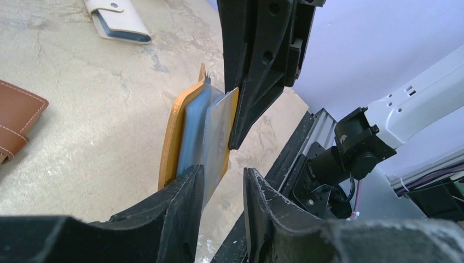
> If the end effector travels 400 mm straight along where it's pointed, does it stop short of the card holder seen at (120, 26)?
no
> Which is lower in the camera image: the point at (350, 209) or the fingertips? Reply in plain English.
In the camera image, the point at (350, 209) appears lower than the fingertips.
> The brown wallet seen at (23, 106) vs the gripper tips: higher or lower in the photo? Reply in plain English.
In the photo, the brown wallet seen at (23, 106) appears higher than the gripper tips.
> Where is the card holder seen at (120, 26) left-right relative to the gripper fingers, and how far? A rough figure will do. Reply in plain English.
It comes to 165 mm to the left.
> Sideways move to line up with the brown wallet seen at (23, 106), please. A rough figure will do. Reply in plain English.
Maybe 185 mm to the left.
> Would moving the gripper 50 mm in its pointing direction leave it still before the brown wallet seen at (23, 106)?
yes
